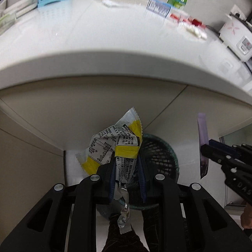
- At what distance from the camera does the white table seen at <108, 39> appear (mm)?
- About 113 mm.
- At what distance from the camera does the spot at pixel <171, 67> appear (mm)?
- About 133 mm.
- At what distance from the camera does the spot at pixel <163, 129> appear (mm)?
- About 482 mm.
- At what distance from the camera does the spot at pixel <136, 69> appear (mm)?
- About 134 mm.
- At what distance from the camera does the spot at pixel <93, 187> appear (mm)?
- About 67 mm.
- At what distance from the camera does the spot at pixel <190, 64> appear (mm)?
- About 128 mm.
